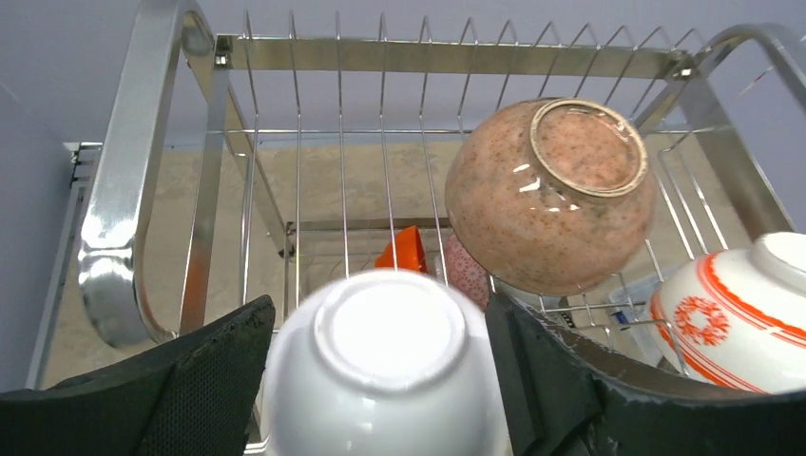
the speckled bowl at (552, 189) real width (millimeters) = 114
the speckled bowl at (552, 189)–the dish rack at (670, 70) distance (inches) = 9
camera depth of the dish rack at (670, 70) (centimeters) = 34
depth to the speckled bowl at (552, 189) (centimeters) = 20
